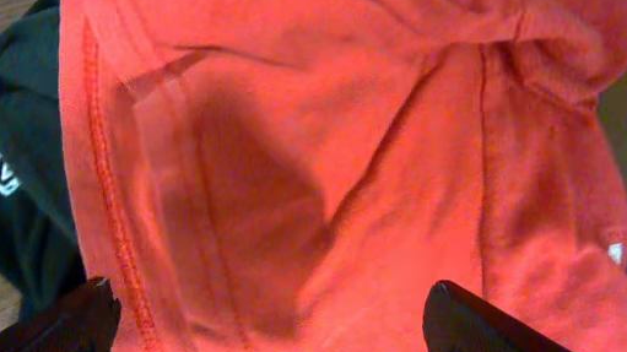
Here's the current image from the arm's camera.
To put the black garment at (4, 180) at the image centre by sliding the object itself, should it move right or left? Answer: right
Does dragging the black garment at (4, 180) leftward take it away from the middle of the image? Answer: yes
